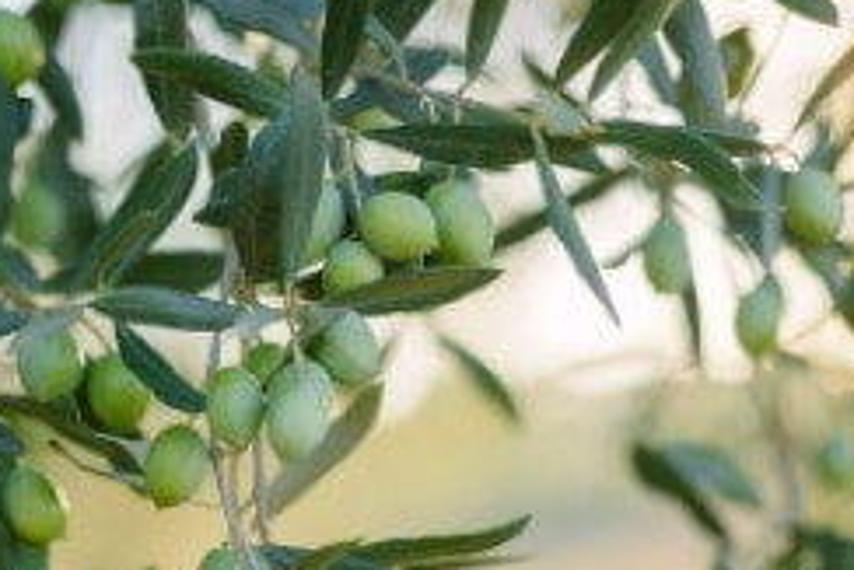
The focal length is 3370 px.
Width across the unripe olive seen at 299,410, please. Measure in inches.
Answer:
0.5 inches
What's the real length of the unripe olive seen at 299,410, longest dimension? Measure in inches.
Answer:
0.8 inches
